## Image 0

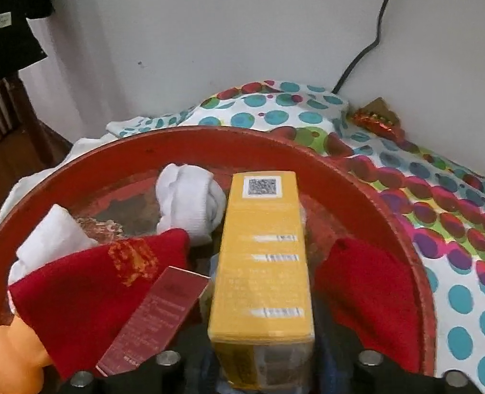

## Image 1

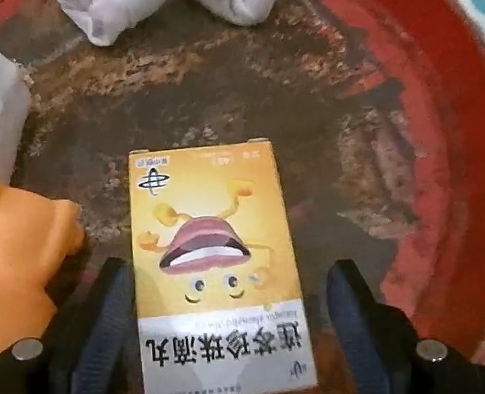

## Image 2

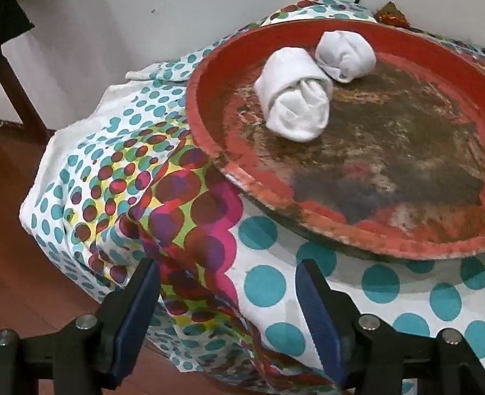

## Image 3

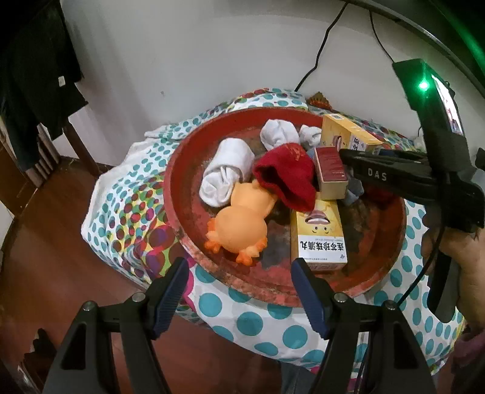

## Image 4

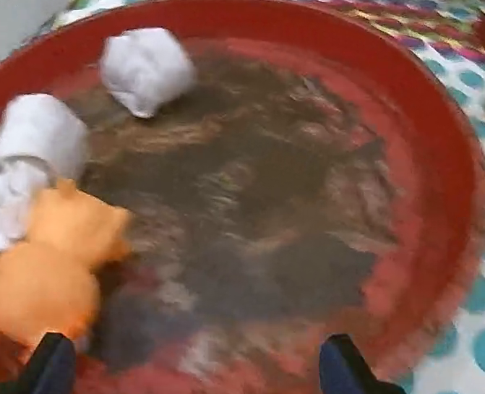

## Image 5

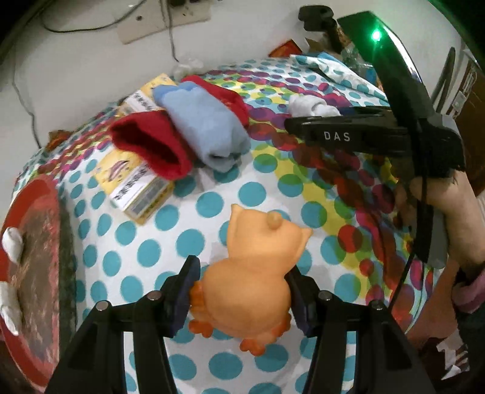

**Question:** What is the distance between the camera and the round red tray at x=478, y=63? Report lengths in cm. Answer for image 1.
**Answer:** 17.4 cm.

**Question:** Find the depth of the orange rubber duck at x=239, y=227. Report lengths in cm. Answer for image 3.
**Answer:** 16.0 cm.

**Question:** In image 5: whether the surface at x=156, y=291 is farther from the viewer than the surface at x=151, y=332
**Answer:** Yep.

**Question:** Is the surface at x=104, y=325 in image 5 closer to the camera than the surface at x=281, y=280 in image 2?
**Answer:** Yep.

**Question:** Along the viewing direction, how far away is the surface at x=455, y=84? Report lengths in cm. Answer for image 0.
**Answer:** 35.6 cm.

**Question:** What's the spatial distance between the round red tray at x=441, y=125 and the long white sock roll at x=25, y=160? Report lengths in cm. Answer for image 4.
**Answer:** 22.6 cm.

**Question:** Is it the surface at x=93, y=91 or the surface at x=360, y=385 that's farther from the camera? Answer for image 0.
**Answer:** The surface at x=93, y=91.

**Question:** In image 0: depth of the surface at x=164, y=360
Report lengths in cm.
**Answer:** 7.1 cm.

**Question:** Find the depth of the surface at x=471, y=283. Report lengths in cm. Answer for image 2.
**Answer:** 14.1 cm.

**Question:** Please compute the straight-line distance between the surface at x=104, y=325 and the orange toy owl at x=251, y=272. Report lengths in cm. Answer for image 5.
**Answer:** 7.1 cm.

